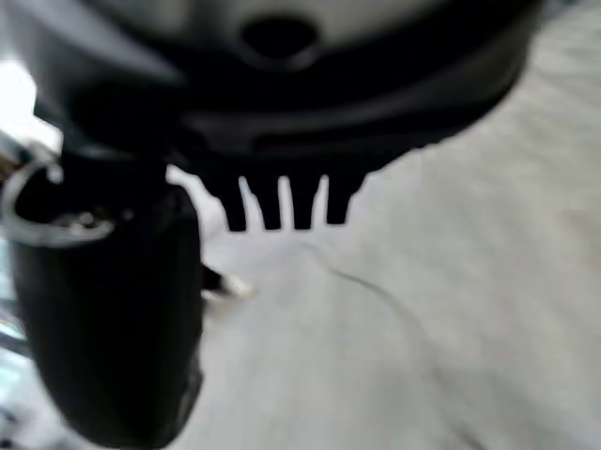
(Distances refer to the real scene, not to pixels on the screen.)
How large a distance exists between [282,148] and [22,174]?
0.217ft

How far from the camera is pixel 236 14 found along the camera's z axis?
4.5 cm

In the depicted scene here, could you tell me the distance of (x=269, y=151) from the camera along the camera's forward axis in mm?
70

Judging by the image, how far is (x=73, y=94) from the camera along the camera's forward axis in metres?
0.055

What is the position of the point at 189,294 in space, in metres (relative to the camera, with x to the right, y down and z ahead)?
(-0.034, 0.019, 0.088)

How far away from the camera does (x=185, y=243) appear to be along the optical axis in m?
0.084

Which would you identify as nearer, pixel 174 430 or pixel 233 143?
pixel 233 143

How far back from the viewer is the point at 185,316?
8.8cm

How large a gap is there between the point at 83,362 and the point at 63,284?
23 millimetres

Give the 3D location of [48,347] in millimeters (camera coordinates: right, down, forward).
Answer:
(-64, 29, 72)

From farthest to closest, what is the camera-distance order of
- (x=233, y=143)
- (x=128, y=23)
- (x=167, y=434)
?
1. (x=167, y=434)
2. (x=233, y=143)
3. (x=128, y=23)

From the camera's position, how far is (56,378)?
76 mm

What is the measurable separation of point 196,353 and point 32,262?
58mm

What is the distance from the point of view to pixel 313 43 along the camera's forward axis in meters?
0.047

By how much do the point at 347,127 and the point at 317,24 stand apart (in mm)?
22

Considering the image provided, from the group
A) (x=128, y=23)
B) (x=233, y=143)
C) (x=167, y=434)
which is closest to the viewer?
(x=128, y=23)

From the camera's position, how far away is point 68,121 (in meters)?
0.061

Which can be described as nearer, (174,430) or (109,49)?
(109,49)

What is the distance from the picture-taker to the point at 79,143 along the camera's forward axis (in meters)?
0.069

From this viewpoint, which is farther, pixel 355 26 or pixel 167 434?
pixel 167 434

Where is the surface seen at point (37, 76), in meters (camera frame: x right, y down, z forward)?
(-0.050, -0.030, 0.055)

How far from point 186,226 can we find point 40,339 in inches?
1.76
